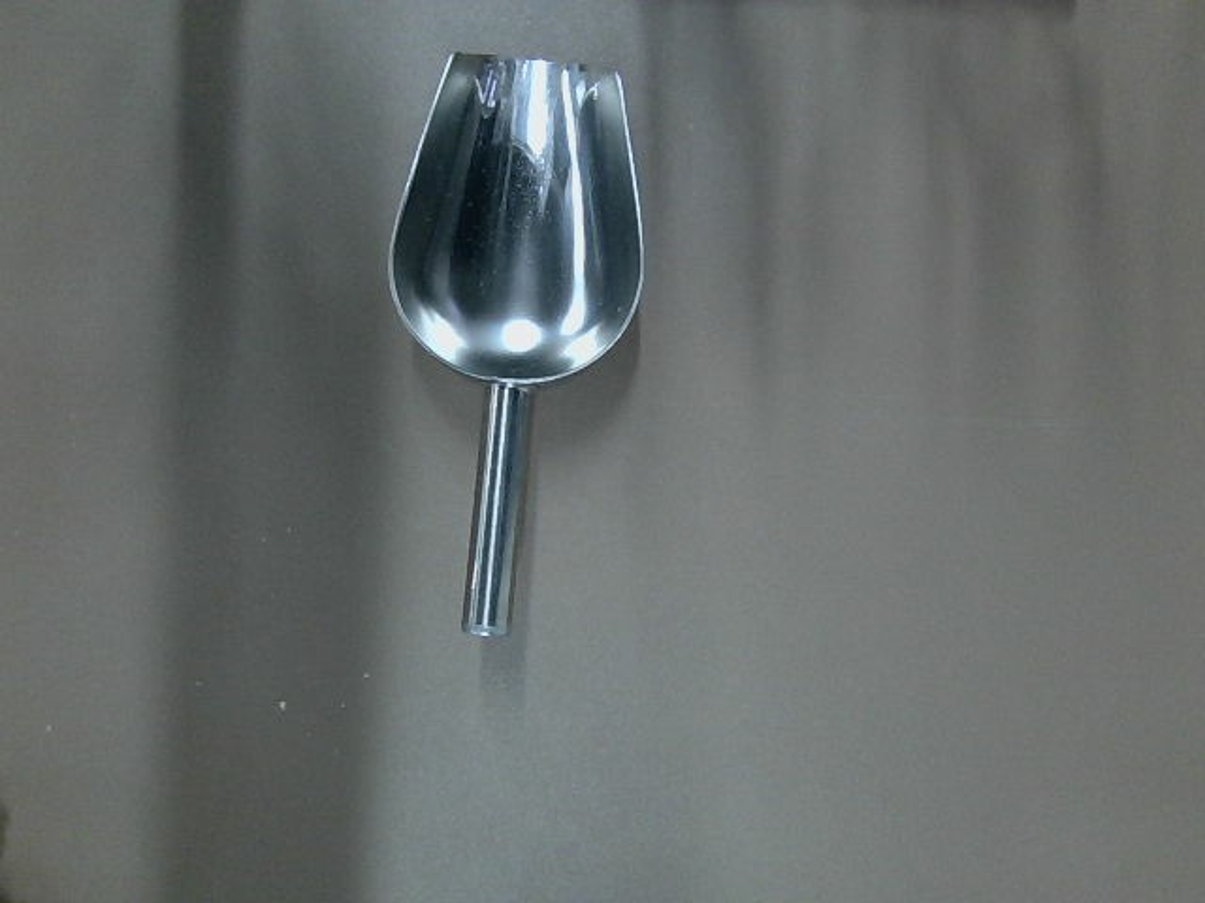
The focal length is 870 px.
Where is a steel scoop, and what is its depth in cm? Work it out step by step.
Position in the image: (514, 247)
Endpoints: (485, 637), (533, 59)
Size in pixels = sqrt((533 - 485)**2 + (637 - 59)**2) = 580 px
Real size ~ 23.5 cm
Distance from the camera = focal length * real size / size in pixels = 870 * 23.5 / 580 = 35.2 cm
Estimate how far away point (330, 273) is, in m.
0.370
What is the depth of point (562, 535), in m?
0.377
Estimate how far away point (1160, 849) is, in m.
0.394
